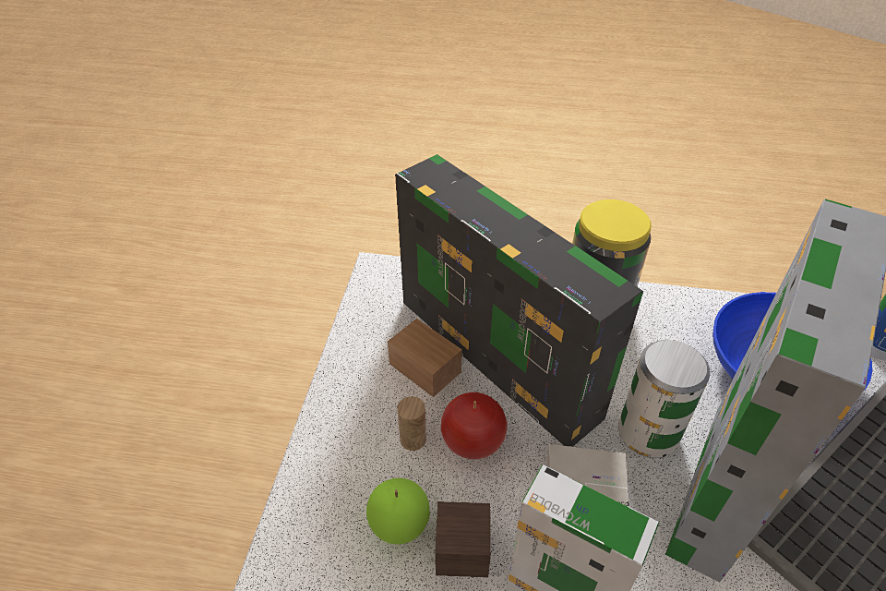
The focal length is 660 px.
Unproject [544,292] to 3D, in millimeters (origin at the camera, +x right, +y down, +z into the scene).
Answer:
(93, -3, 606)

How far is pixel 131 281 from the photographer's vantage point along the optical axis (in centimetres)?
191.6

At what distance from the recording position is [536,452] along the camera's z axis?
27.87 inches

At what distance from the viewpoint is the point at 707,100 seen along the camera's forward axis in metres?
2.64

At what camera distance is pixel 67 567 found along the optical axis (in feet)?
4.38

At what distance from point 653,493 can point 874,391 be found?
0.31 m

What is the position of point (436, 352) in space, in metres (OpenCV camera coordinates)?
(-0.008, 0.064, 0.751)

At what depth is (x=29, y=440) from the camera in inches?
60.67

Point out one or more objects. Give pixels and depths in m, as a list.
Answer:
- box [513, 297]: 0.651 m

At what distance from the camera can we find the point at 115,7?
3.29m

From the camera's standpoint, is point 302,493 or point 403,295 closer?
point 302,493

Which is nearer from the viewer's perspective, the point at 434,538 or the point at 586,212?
the point at 434,538

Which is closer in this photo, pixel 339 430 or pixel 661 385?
pixel 661 385

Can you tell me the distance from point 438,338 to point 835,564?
17.48 inches

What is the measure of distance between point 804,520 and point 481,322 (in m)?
0.37

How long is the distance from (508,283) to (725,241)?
161.1 centimetres

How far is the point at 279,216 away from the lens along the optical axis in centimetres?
212.4

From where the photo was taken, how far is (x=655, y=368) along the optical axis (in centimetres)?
63.2
